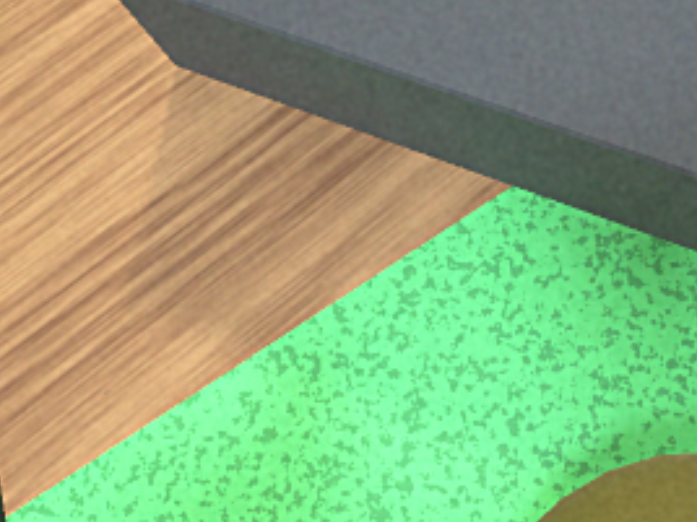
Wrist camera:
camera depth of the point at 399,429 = 204 mm.
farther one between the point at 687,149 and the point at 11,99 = The point at 11,99.
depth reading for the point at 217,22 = 191 mm.
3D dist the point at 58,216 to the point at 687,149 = 136 mm.
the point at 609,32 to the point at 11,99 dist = 139 mm.
